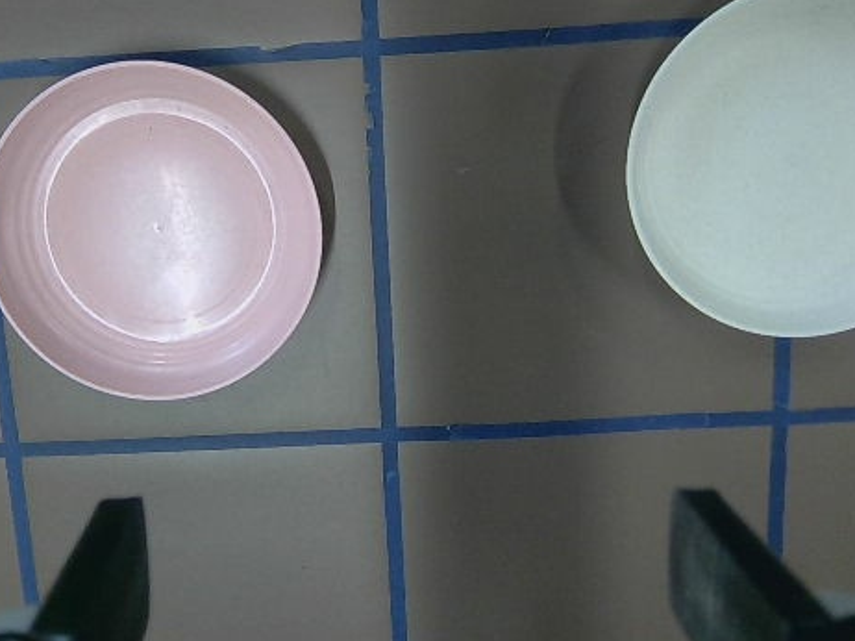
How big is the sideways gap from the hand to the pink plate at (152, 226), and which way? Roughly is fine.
Something like 13 cm left.
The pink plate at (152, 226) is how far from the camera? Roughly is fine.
The pink plate at (152, 226) sits about 52 cm away.
